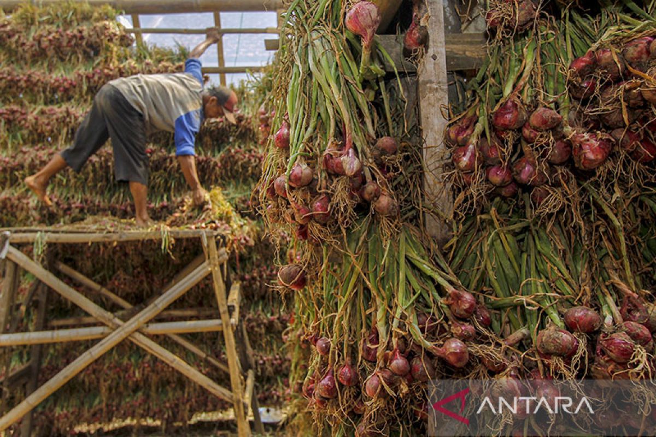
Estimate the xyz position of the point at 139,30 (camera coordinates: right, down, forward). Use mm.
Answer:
(-1440, -1436, 3697)

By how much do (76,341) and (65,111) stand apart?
61.5 inches

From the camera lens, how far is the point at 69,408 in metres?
3.05

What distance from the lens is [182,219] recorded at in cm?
288

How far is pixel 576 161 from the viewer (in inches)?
40.6

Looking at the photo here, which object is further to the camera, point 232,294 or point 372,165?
point 232,294

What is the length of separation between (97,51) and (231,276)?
1.95 meters

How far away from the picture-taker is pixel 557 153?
3.41 ft

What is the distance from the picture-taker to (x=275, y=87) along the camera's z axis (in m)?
1.33

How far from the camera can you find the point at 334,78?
1136 millimetres

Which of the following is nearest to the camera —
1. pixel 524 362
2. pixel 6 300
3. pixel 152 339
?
pixel 524 362

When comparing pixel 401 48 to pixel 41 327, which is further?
pixel 41 327

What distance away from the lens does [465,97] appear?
1.27 metres

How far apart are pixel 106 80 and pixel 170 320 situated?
5.76 feet

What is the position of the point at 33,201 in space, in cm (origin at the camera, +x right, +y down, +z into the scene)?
(-195, -11, 320)

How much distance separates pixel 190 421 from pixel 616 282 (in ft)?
9.66

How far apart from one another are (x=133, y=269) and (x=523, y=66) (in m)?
2.73

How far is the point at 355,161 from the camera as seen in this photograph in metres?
1.03

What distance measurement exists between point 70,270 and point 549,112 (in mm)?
2945

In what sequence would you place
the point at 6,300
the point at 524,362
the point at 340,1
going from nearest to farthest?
the point at 524,362
the point at 340,1
the point at 6,300

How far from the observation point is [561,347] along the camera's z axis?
90 cm

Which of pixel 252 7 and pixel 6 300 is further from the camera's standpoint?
pixel 252 7

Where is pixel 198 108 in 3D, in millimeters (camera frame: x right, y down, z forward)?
(-832, -709, 3109)
